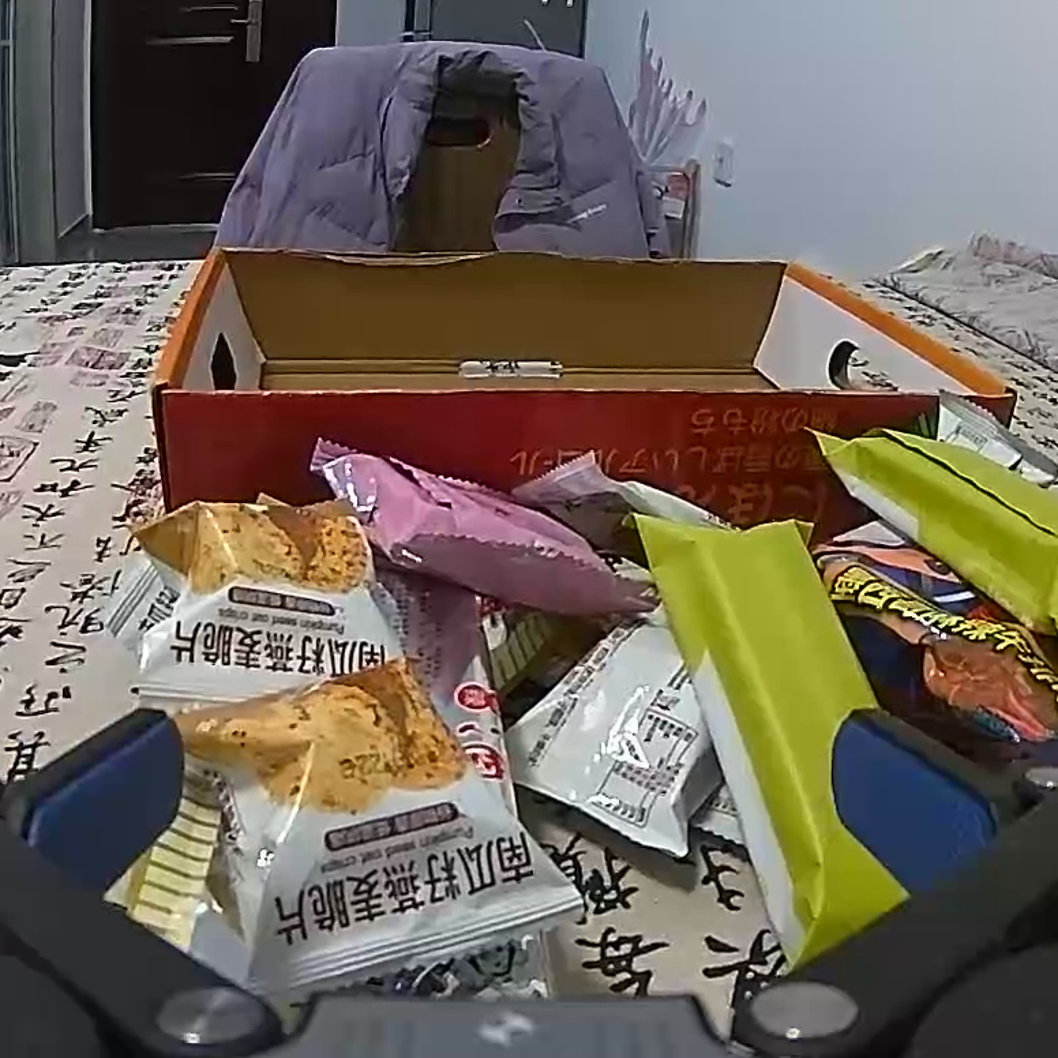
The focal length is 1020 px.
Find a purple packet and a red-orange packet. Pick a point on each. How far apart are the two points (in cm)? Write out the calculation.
Purple packet: at (465, 536), depth: about 25.4 cm
Red-orange packet: at (997, 652), depth: about 21.0 cm
Gap in the image plane: about 12.4 cm
Depth gap = 25.4 - 21.0 = 4.4 cm
Total distance = sqrt(gap in the image plane^2 + depth gap^2) = sqrt(12.4^2 + 4.4^2) = 13.2 cm
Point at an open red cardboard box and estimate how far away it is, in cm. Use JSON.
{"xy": [383, 434], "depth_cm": 32.9}
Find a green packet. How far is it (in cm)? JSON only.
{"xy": [779, 720], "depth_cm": 22.1}
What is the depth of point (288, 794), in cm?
17.2
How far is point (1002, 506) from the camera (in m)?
0.24
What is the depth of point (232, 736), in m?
0.18
